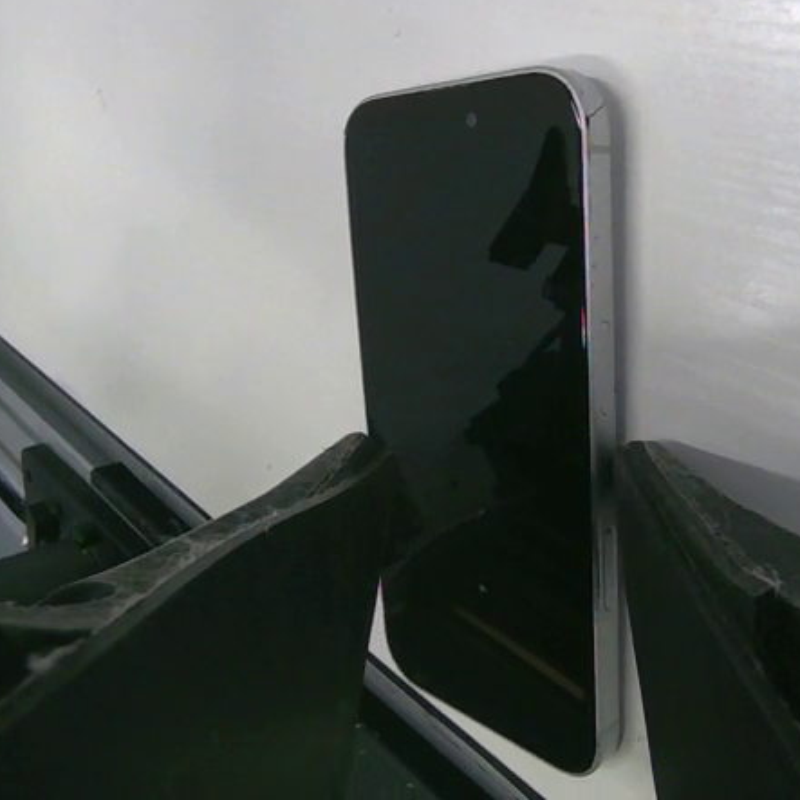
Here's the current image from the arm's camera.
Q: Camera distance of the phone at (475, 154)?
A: 6.0 in.
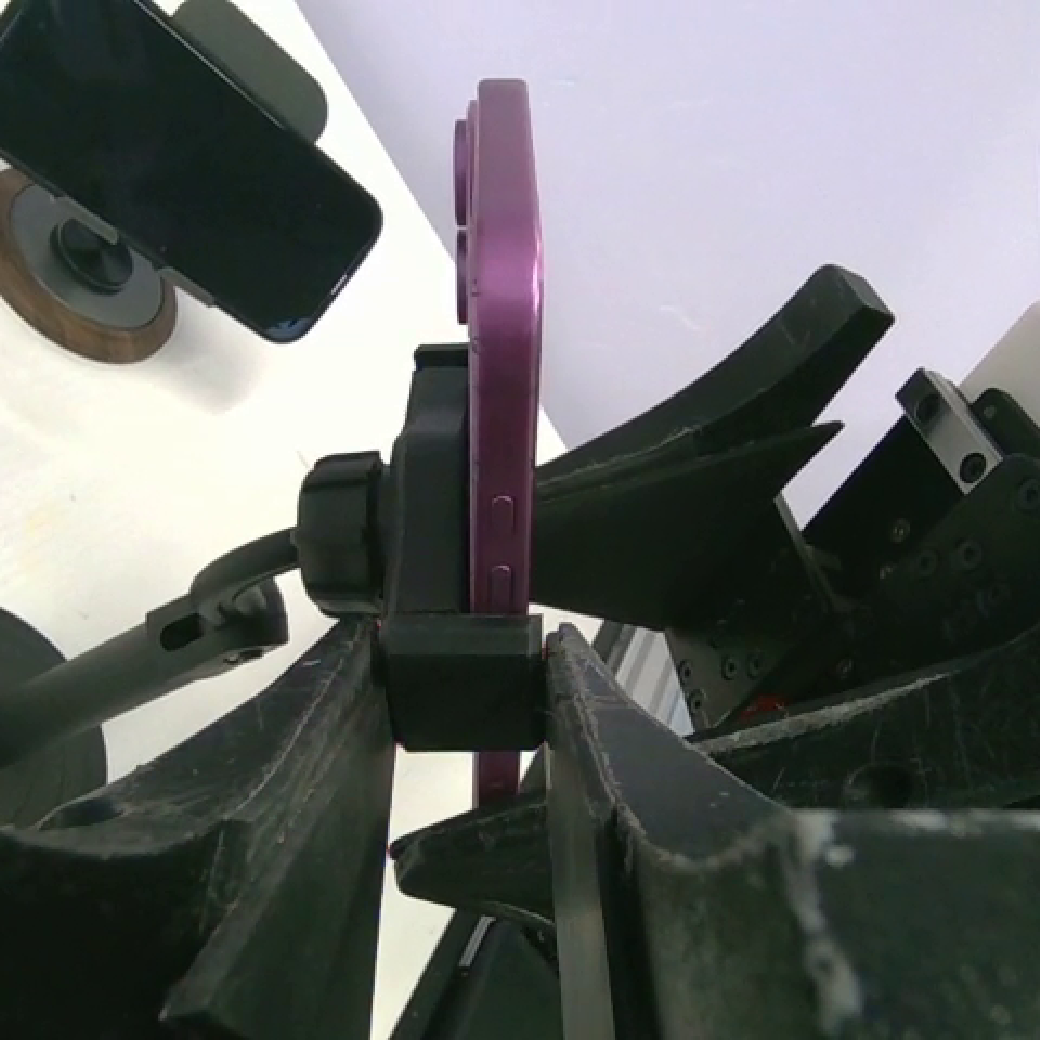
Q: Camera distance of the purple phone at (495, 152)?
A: 5.0 in.
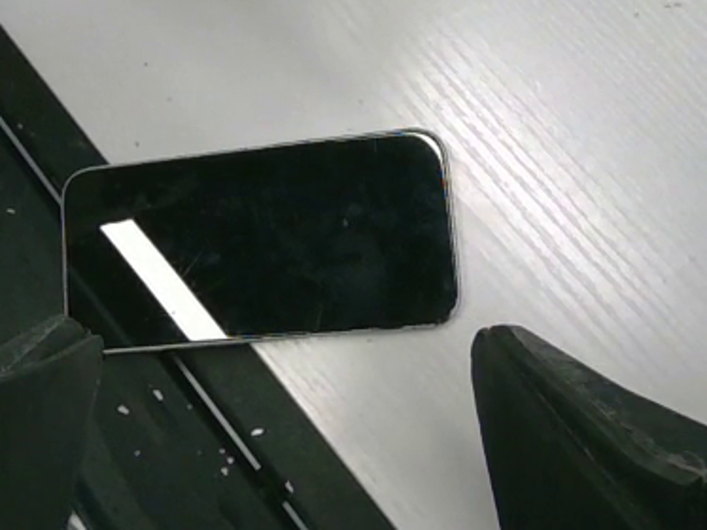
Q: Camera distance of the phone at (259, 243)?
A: 11.9 in.
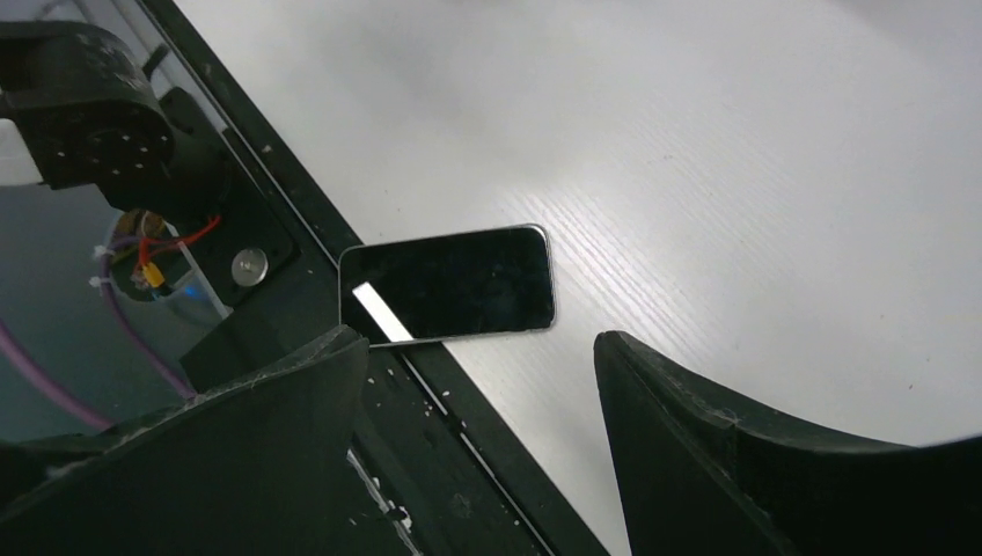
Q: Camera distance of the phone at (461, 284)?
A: 13.2 in.
